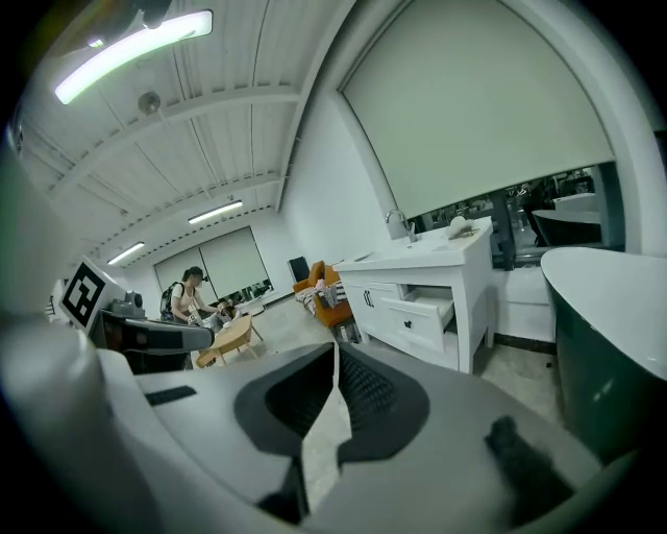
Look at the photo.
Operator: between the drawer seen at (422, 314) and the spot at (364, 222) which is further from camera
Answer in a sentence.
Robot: From the camera's viewpoint, the farther of the drawer seen at (422, 314) and the spot at (364, 222) is the spot at (364, 222).
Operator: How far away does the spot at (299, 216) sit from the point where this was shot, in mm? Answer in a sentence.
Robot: In camera coordinates, the spot at (299, 216) has a depth of 3382 mm.
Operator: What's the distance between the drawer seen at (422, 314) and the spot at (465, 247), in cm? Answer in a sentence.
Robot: Measured point to point, the drawer seen at (422, 314) and the spot at (465, 247) are 27.8 cm apart.
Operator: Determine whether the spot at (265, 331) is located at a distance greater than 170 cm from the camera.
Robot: Yes
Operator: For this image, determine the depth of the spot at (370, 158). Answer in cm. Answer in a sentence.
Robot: In camera coordinates, the spot at (370, 158) has a depth of 129.0 cm.
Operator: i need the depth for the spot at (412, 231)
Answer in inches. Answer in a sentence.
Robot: The spot at (412, 231) lies at roughly 38.9 in from the camera.
